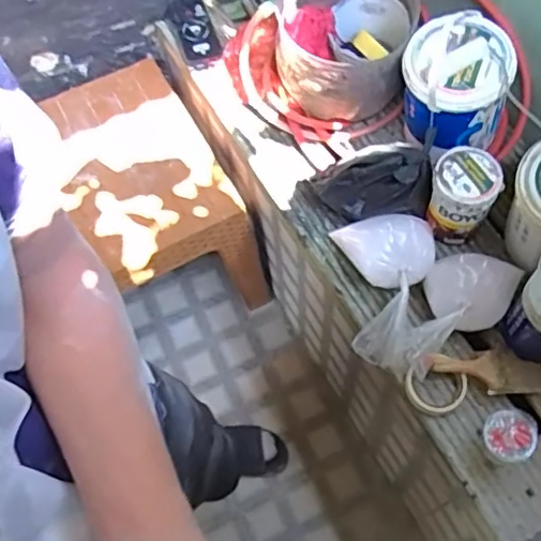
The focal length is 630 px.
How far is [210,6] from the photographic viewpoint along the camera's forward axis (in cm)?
133.7

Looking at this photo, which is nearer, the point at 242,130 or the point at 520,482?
the point at 520,482

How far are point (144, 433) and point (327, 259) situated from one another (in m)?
0.724

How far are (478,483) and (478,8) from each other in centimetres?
78.3

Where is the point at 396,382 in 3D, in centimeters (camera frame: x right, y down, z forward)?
(20.1, 17.7, 97.4)

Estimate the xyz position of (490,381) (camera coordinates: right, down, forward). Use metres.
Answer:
(0.345, 0.175, 0.955)

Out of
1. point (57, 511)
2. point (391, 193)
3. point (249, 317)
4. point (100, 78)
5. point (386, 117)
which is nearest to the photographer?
point (57, 511)

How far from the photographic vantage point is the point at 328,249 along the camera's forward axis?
110.6 cm

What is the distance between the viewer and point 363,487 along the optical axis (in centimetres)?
142.9

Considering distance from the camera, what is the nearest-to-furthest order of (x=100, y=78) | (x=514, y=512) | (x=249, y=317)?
(x=514, y=512), (x=100, y=78), (x=249, y=317)

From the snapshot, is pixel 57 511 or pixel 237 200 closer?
pixel 57 511

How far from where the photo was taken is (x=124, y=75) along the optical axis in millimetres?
1376

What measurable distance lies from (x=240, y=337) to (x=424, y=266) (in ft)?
2.294

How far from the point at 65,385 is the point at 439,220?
75.6 centimetres

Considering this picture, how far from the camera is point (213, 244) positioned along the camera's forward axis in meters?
1.276

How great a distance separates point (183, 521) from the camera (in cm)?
37.6

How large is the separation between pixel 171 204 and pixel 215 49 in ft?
1.053

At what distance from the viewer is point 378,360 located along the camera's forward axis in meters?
0.983

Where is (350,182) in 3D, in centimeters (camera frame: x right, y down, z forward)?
(13.7, -14.8, 104.5)

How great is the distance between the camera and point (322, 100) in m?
1.124

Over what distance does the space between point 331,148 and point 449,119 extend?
0.241 m

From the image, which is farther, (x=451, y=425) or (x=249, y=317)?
(x=249, y=317)

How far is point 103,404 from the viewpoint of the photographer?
41.7 centimetres
